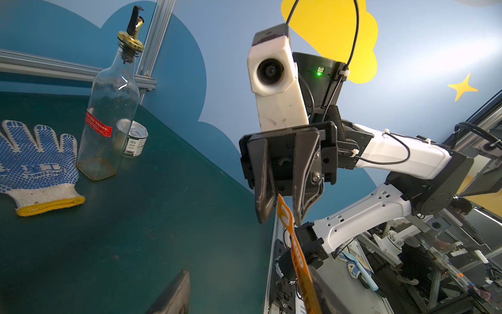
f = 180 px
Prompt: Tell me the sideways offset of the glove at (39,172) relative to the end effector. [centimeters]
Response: left: 34.4 centimeters

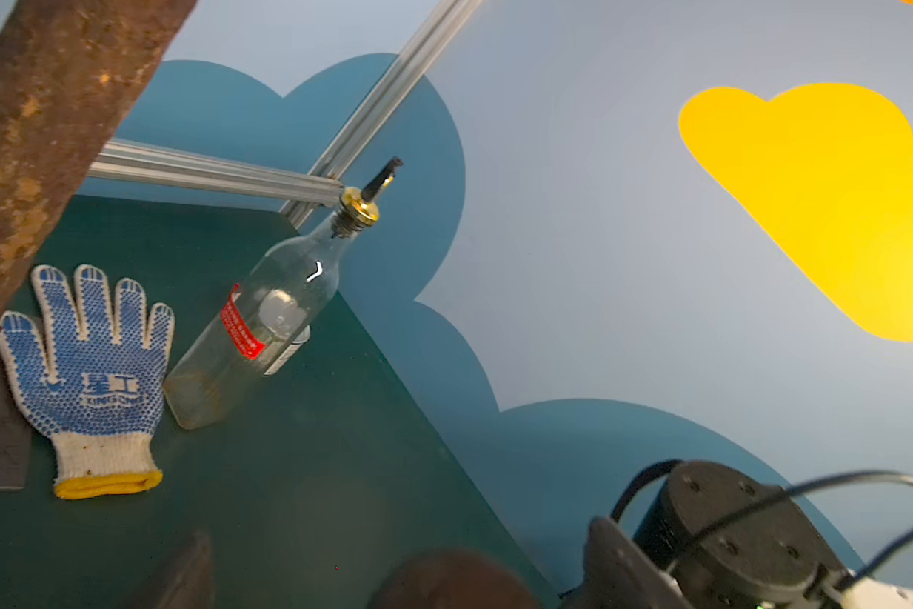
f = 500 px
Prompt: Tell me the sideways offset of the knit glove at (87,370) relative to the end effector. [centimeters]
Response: left: 25.9 centimeters

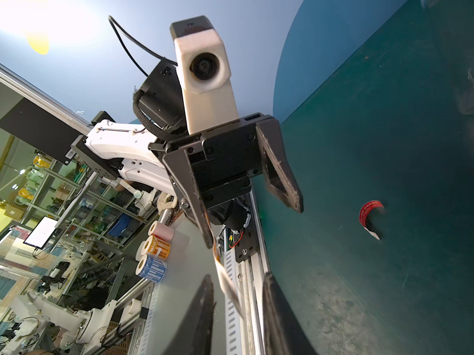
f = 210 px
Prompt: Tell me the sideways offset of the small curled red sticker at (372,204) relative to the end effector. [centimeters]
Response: right: 22.3 centimeters

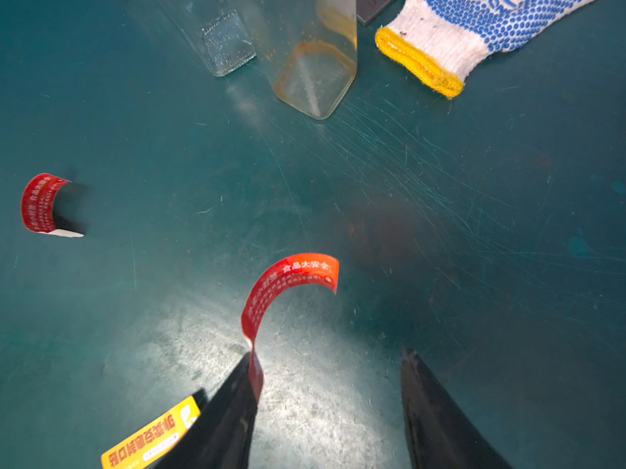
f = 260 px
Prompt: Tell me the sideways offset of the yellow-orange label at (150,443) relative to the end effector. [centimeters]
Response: left: 11.6 centimeters

